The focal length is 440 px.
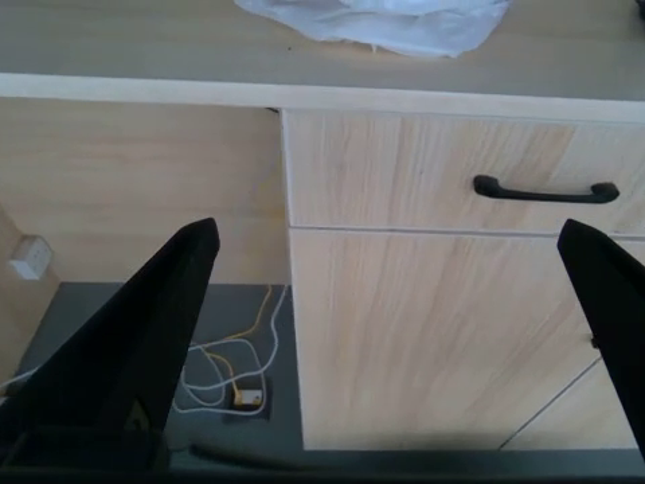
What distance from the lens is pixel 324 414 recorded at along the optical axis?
81.6 cm

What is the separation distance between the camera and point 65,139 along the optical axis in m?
0.962

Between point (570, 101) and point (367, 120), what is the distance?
14.0 cm

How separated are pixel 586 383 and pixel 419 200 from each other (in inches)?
21.42

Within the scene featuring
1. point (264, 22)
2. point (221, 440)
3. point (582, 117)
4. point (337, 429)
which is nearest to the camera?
point (582, 117)

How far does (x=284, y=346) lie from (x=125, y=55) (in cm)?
97.4

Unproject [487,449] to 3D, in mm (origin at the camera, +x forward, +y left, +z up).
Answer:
(1001, -383, -481)

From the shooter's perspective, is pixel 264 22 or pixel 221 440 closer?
pixel 264 22

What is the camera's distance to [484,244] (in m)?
0.419

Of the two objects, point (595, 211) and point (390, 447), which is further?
point (390, 447)

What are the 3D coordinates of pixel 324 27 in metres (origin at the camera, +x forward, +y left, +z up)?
(0.323, -0.003, 0.152)

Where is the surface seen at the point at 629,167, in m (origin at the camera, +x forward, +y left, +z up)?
(0.340, -0.246, 0.060)

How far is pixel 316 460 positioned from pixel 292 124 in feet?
3.047

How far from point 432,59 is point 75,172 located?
0.935 metres

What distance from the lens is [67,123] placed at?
93.3 cm

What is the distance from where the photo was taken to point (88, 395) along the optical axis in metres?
0.077

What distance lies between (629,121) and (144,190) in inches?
38.64

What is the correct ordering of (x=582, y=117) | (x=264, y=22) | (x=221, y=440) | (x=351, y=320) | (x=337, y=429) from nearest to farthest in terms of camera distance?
(x=582, y=117), (x=264, y=22), (x=351, y=320), (x=337, y=429), (x=221, y=440)

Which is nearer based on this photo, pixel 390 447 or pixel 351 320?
pixel 351 320

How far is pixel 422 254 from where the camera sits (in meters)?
0.435

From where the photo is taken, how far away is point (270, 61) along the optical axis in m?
0.325

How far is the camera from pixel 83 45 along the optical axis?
338 mm

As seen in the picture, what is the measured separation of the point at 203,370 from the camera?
1.182 m
